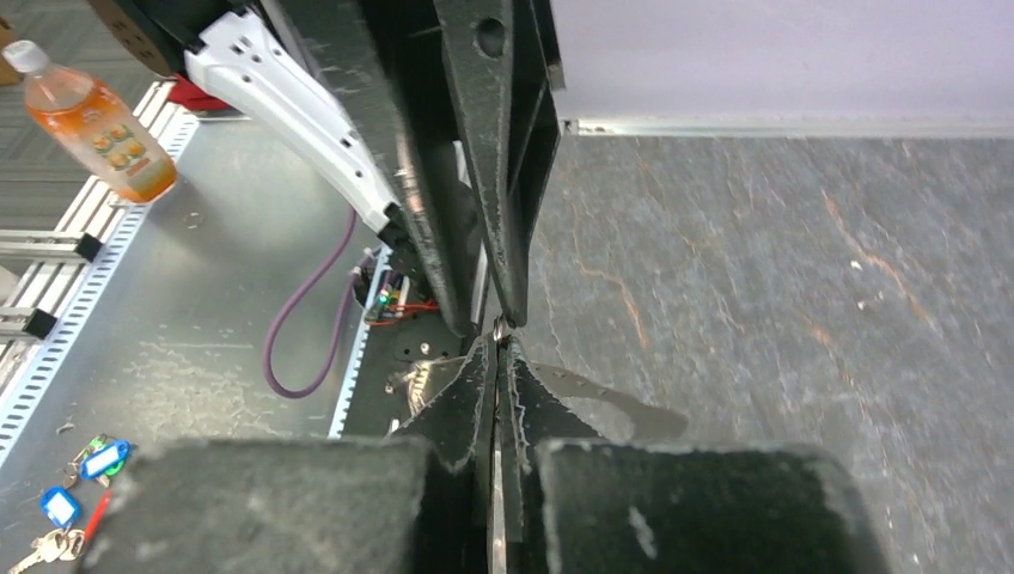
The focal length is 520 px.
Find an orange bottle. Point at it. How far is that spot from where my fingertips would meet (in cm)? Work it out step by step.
Where the fingertips would meet: pixel (498, 347), depth: about 15.0 cm
Orange bottle: pixel (75, 107), depth: about 55.8 cm
Forward = object depth - fingertip depth = 55.8 - 15.0 = 40.8 cm
Right of the fingertips: about -46.5 cm
Down from the fingertips: about -21.5 cm
Distance = sqrt(forward^2 + right^2 + down^2) = sqrt(40.8^2 + (-46.5)^2 + (-21.5)^2) = 65.5 cm
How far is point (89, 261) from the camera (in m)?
0.639
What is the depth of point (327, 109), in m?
0.414
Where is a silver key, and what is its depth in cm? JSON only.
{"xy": [50, 544], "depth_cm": 47.3}
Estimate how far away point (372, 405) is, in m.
0.505
